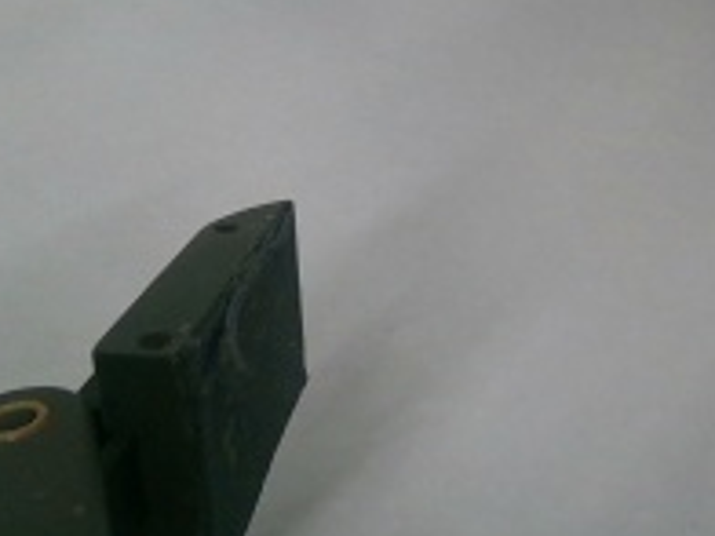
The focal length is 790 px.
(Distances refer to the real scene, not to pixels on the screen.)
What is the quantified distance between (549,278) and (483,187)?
2.4 centimetres

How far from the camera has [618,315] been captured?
6.39 inches

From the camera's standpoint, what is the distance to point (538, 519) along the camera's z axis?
0.468 feet

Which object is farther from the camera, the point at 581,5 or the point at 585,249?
the point at 581,5

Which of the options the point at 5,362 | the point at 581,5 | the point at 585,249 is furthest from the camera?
the point at 581,5

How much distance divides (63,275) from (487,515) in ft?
0.279

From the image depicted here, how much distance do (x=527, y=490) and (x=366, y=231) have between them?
0.191 feet

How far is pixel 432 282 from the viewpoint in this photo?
0.515 feet

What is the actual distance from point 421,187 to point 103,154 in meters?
0.061

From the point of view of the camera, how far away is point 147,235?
0.492ft

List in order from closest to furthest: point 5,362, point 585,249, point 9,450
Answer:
point 9,450 → point 5,362 → point 585,249

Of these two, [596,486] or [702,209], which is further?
[702,209]

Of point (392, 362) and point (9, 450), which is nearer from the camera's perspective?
point (9, 450)

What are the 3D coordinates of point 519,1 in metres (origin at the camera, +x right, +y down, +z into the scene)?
(0.040, -0.066, 0.191)

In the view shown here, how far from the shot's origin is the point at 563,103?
0.182 m

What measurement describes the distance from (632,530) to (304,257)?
0.266ft

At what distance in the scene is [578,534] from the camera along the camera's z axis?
0.143 m

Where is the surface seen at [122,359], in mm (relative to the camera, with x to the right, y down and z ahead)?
(-20, 8, 71)

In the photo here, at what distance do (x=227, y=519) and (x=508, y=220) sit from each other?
104 mm

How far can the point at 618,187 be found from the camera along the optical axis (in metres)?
0.175

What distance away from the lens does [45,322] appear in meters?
0.141

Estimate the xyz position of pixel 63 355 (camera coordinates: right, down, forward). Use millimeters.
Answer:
(-48, 14, 139)

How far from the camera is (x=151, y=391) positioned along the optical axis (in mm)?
72
